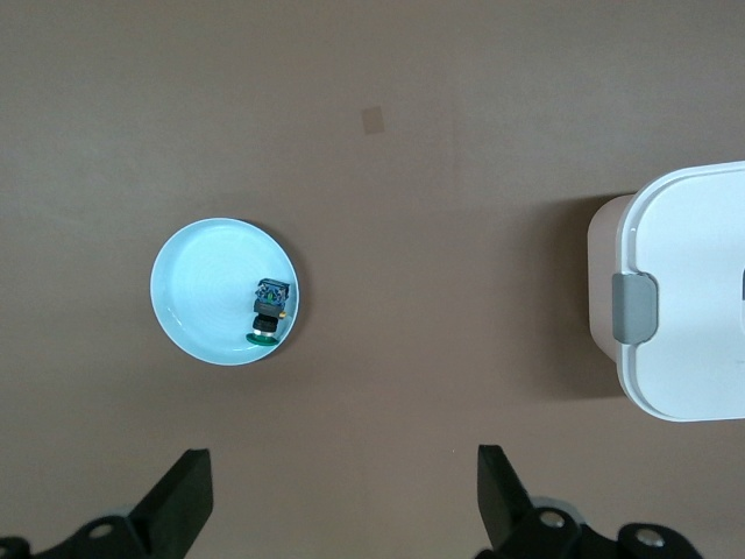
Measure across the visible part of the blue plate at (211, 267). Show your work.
Physical size ≈ 18.4 cm
Edges: (224, 218), (224, 365)
Size in pixels = 365 − 218 = 147 px
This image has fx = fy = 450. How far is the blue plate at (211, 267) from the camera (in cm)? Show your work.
Depth = focal length × physical size / size in pixels = 450 × 18.4 / 147 = 56.3 cm
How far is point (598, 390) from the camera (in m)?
0.577
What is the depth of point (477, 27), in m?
0.509
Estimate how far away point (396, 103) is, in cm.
52.6
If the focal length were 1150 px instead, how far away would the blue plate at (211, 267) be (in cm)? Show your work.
Depth = focal length × physical size / size in pixels = 1150 × 18.4 / 147 = 143.9 cm
